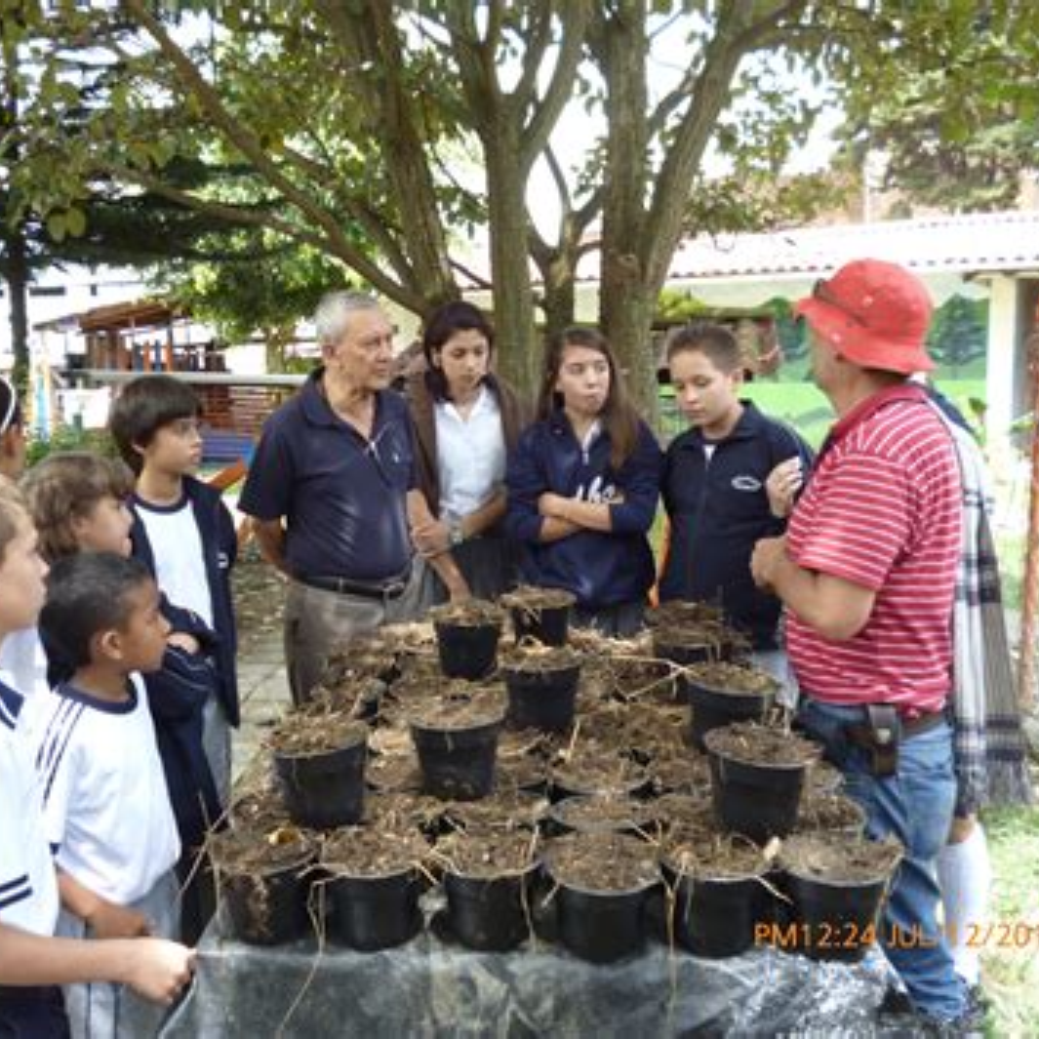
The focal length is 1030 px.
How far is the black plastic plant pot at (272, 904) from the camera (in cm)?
171.4
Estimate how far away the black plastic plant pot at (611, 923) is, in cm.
164.8
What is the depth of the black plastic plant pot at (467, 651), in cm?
260.7
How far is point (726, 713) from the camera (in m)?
2.166
